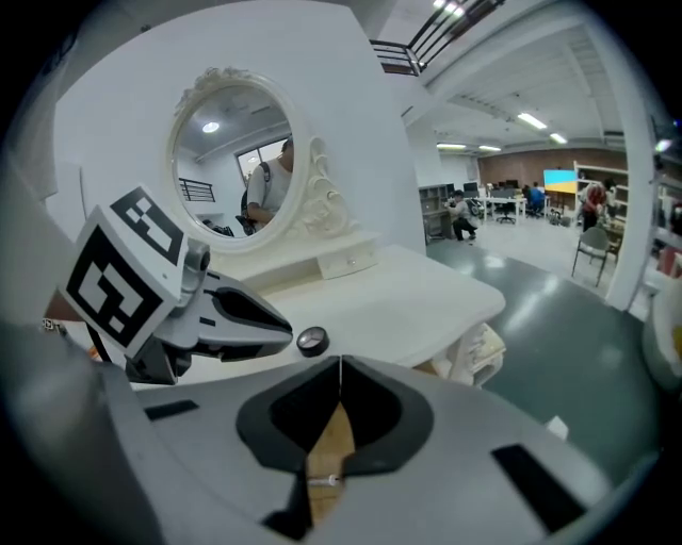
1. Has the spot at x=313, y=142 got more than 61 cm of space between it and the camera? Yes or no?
no
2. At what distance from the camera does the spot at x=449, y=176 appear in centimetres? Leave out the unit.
318.1
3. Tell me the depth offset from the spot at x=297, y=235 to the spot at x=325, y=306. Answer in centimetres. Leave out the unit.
-17.3
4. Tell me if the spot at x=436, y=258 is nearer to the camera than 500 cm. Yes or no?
yes
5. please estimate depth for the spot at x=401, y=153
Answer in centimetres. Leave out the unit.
50.7
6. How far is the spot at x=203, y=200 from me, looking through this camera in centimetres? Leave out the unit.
306.8
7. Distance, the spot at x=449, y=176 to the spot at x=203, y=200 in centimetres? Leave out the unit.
620.0
